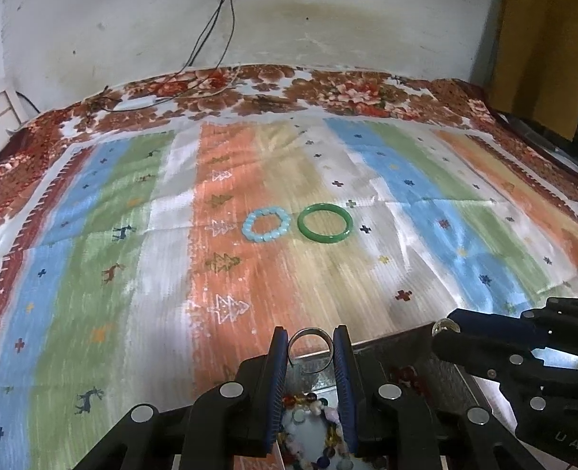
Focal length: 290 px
Measured from the camera, the spot at (425, 65) is 103.2 centimetres away.
From the viewpoint of this photo, the spot at (464, 222) is 42.4 centimetres away.
Relative to the camera, the striped cloth located at (114, 284) sits at a depth of 29.3 centimetres.
From the floral blanket located at (305, 89) to the striped cloth located at (114, 284) it is 83.0 centimetres.
Measured in 3D, the distance from the spot at (274, 95) to the spot at (464, 222) is 67.7 centimetres.
